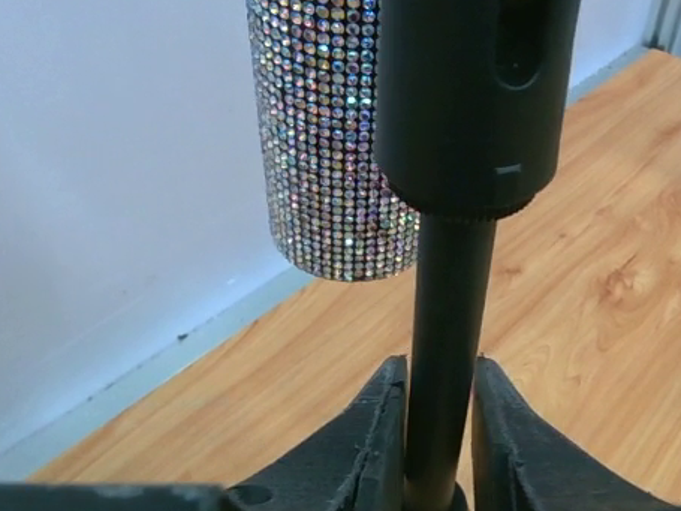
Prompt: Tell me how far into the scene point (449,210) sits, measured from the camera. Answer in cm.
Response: Approximately 8.6 centimetres.

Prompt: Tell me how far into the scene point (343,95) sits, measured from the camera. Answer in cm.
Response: Approximately 10.6 centimetres.

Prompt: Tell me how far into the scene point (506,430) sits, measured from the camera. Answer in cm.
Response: Approximately 9.4 centimetres.

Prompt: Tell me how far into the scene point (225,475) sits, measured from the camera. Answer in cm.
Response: Approximately 32.2 centimetres.

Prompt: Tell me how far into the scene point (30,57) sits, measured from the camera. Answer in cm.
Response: Approximately 28.3 centimetres.

